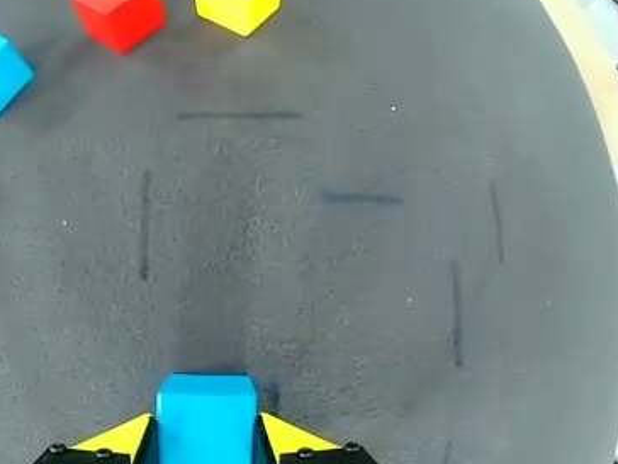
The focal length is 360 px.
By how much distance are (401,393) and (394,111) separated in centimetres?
12.2

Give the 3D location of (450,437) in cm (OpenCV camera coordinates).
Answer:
(6.9, 8.5, 13.3)

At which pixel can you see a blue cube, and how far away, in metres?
(202, 429), 0.086 metres

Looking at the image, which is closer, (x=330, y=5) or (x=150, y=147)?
(x=150, y=147)

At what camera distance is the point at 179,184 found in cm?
13.0

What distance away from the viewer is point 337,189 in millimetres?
143

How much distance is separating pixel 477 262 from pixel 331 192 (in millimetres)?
75

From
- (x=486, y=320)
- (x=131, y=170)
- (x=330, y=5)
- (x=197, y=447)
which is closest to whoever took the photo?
(x=197, y=447)

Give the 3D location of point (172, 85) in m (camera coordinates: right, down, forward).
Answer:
(-0.055, -0.065, 0.139)

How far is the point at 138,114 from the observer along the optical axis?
13.3 centimetres

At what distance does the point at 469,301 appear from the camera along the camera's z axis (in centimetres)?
14.7

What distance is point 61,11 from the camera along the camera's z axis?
138 mm

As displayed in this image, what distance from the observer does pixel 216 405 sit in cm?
8.9

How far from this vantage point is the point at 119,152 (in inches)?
5.02

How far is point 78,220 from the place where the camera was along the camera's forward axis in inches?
4.64

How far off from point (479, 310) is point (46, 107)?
0.21 m

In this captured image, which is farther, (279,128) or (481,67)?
(481,67)

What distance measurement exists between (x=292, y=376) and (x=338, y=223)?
0.06 meters
